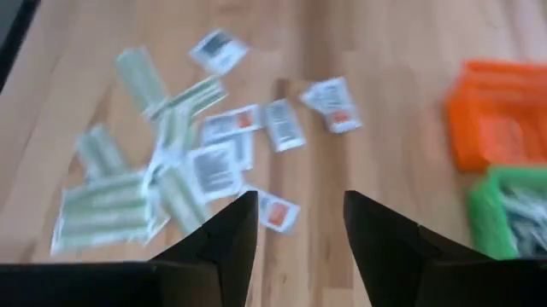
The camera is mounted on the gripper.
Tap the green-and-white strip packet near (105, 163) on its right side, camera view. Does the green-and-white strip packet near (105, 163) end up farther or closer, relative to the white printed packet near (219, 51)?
Farther
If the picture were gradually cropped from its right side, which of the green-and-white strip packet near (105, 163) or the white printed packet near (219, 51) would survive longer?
The green-and-white strip packet
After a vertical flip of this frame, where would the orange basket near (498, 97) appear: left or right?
Right
